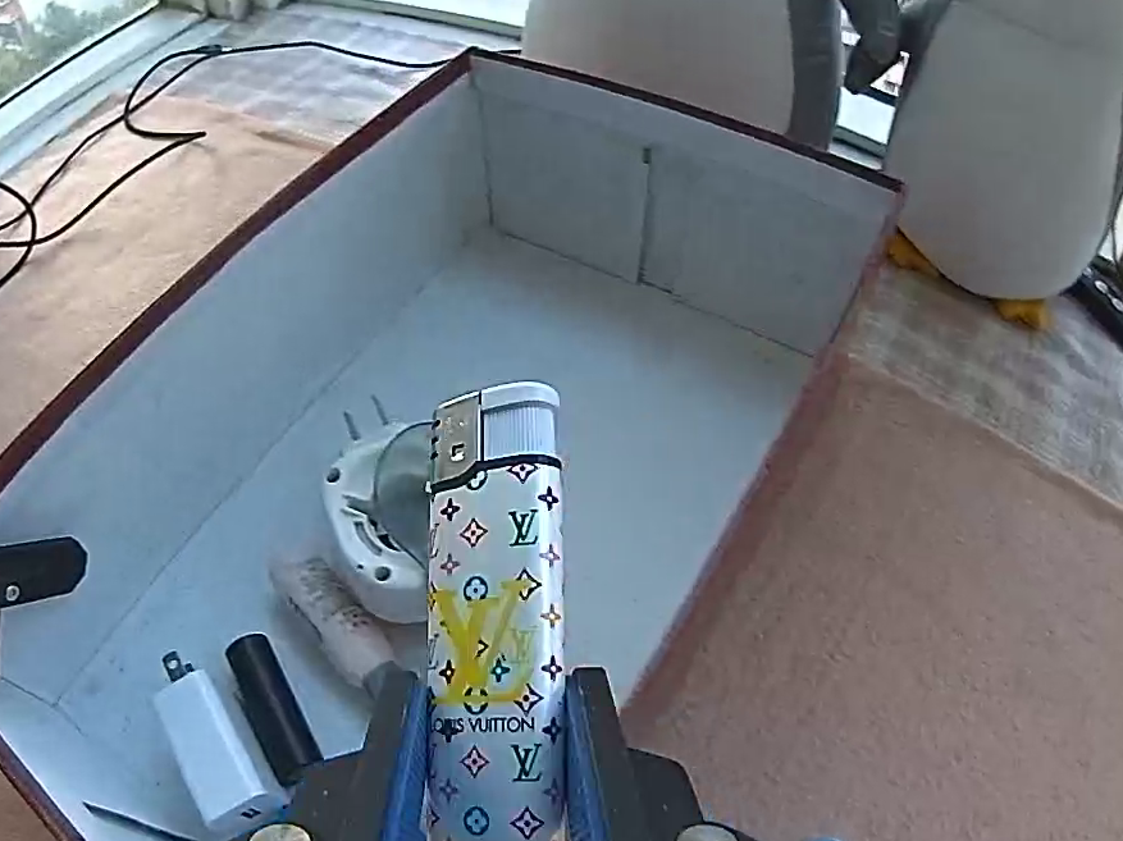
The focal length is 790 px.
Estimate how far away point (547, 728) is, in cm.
11.3
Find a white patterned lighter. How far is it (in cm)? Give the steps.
Position in the image: (498, 626)
Opposite edges: (429, 641), (561, 641)
Span in pixels = 561 - 429 = 132 px
Actual span ≈ 2.1 cm
Distance = focal length * actual span / span in pixels = 790 * 2.1 / 132 = 12.6 cm
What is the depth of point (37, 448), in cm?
21.4
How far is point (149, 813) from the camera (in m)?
0.226
